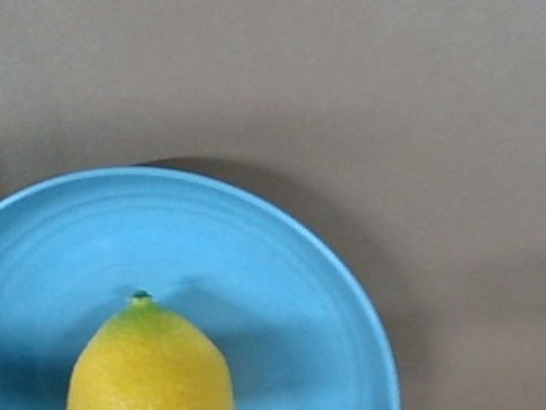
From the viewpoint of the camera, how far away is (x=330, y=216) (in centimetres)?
28.5

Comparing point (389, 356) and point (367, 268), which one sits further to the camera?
point (367, 268)

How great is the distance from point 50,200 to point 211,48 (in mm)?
83

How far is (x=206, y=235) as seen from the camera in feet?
0.903

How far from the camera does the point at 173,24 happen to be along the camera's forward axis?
0.274 metres

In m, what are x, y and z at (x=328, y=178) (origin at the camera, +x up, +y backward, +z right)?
(0.011, -0.282, 0.023)

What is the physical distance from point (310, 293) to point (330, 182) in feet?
0.147

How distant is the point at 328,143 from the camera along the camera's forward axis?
279 mm

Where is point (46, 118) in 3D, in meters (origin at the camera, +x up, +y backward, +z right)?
(0.034, -0.287, -0.087)

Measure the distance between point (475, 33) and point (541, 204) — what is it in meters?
0.073

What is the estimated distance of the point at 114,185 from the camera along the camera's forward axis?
270mm

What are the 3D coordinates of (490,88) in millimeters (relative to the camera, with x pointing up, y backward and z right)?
(45, -267, 84)

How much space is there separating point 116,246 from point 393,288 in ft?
0.366

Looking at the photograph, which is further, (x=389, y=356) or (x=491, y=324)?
(x=491, y=324)

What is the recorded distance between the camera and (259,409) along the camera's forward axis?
0.292m

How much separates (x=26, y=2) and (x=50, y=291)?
0.367ft

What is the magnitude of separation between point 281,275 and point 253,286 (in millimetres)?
13

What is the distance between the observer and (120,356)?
0.829 ft

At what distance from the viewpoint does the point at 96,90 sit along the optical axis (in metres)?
0.283

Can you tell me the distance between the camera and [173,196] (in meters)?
0.270
